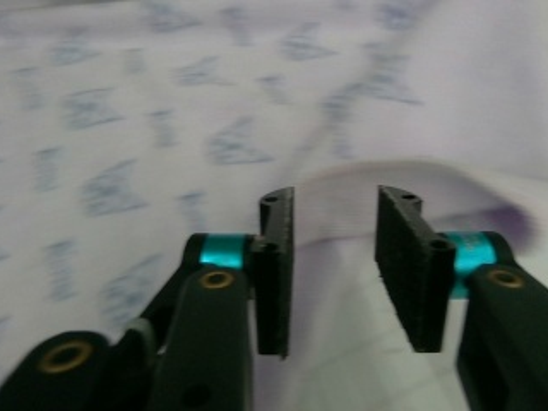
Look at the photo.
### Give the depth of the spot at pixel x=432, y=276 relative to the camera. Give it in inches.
The depth of the spot at pixel x=432, y=276 is 3.0 in.

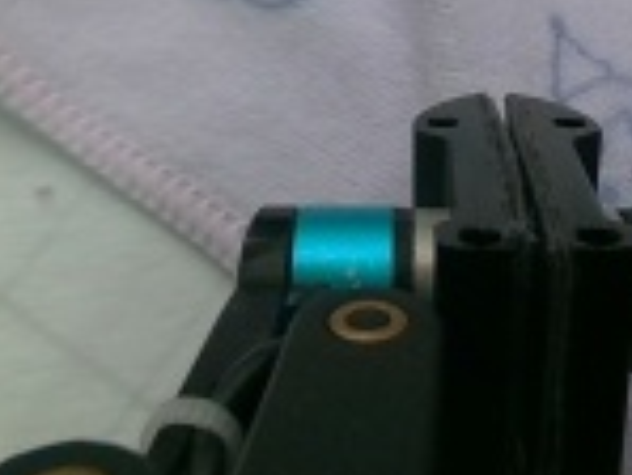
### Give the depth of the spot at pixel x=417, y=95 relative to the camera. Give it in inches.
The depth of the spot at pixel x=417, y=95 is 4.5 in.

